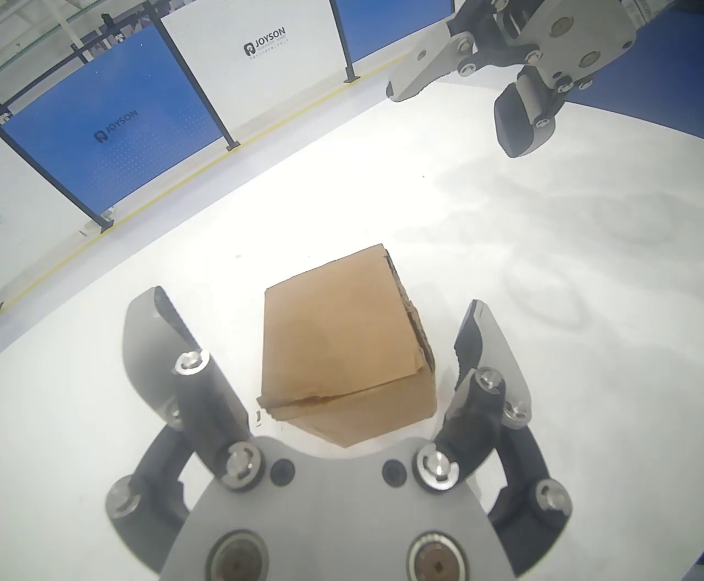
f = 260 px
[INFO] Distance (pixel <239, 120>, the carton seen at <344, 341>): 3213 millimeters.
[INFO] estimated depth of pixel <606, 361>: 157 millimeters.
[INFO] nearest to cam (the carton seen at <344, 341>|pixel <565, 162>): The carton seen at <344, 341>.
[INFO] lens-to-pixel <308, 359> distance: 129 millimeters.
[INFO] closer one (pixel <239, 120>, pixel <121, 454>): Pixel <121, 454>.
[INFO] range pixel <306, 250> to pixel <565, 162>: 297 millimeters.
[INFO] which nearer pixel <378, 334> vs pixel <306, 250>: Pixel <378, 334>.
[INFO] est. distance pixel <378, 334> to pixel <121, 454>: 272 millimeters.
